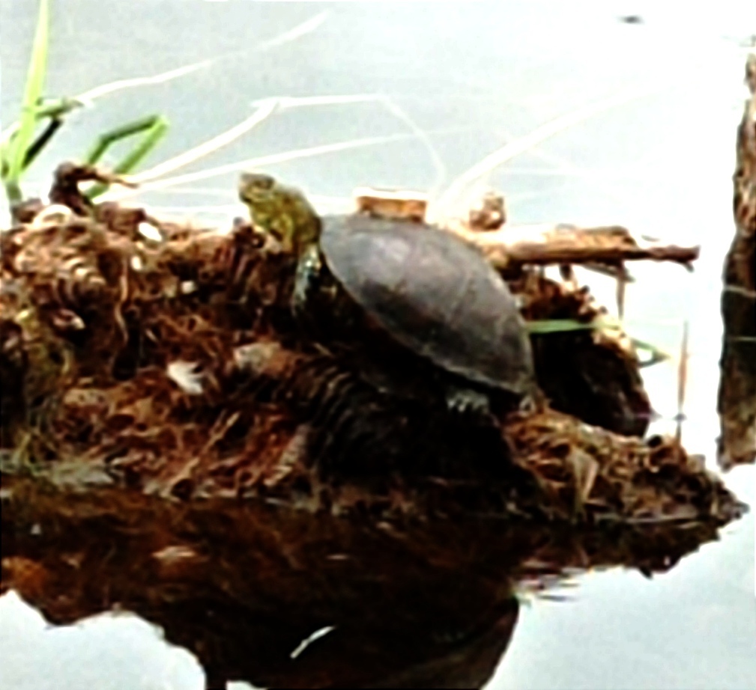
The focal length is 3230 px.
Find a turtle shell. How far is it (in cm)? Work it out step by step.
Position in the image: (432, 296)
Endpoints: (324, 218), (532, 370)
Span in pixels = sqrt((532 - 324)**2 + (370 - 218)**2) = 258 px
Physical span ~ 16.0 cm
Distance from the camera = focal length * physical span / span in pixels = 3230 * 16.0 / 258 = 200.3 cm
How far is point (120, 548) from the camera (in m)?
1.90
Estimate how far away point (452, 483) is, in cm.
199.4
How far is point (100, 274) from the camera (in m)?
2.04
